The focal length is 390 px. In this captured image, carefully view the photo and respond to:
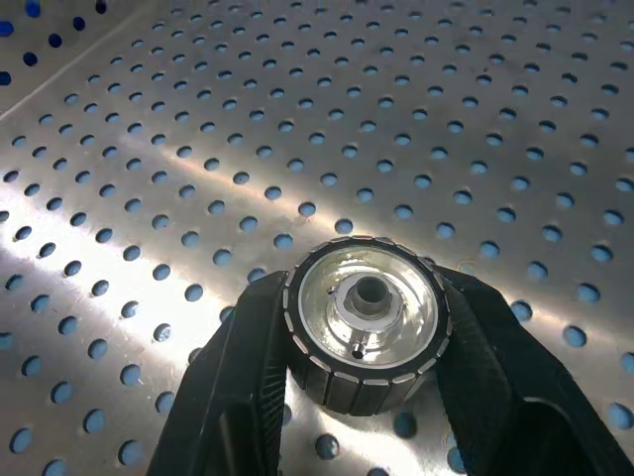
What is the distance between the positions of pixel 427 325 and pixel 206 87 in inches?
6.11

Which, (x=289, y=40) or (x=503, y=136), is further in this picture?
(x=289, y=40)

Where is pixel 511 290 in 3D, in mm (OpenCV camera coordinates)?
(63, 16, 124)

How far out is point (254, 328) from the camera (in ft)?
0.23

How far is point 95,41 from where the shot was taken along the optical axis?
210 millimetres

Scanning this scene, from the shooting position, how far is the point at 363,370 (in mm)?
76

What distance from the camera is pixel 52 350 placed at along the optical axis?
0.412 ft

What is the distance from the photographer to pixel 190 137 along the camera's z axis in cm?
16.9

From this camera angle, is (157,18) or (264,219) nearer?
(264,219)

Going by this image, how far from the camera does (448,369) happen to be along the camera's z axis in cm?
8.3

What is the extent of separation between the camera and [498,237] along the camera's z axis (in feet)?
0.44

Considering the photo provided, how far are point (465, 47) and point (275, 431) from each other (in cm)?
18.8

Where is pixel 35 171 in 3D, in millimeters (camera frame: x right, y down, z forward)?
(-119, -29, 166)

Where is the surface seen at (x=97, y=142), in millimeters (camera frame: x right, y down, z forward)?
(-95, -43, 172)

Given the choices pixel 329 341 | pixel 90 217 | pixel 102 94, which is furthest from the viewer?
pixel 102 94

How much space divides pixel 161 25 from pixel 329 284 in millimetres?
203

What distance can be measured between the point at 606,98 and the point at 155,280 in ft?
0.63

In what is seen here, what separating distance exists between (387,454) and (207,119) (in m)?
0.15

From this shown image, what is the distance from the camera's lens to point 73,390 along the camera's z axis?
11.9cm

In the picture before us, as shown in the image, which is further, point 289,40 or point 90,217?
point 289,40

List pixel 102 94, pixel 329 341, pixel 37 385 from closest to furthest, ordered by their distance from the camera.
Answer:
pixel 329 341 < pixel 37 385 < pixel 102 94

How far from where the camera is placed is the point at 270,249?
0.452 feet

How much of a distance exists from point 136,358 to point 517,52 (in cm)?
20.3
